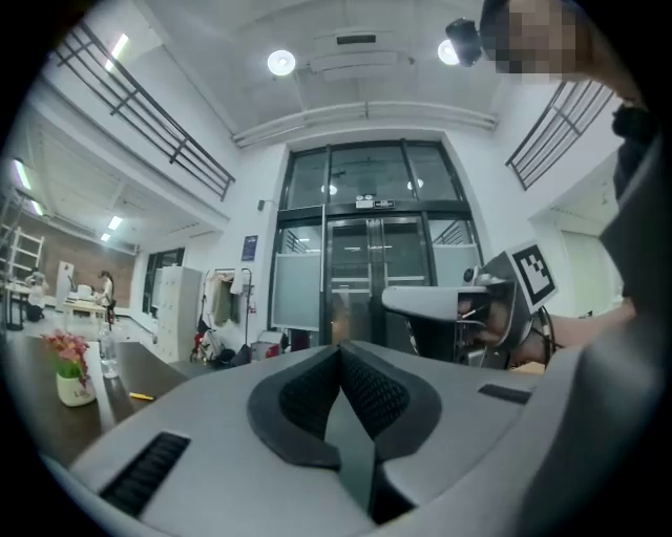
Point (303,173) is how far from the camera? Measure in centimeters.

Its depth is about 310.6 cm.

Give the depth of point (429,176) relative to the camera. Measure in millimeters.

Its depth is about 2530 mm.

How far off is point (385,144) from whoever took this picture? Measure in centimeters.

Close to 284.6 cm.

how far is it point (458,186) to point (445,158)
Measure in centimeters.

About 74.2 cm.

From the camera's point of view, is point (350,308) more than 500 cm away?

No

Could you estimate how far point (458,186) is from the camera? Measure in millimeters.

Approximately 2346 mm.

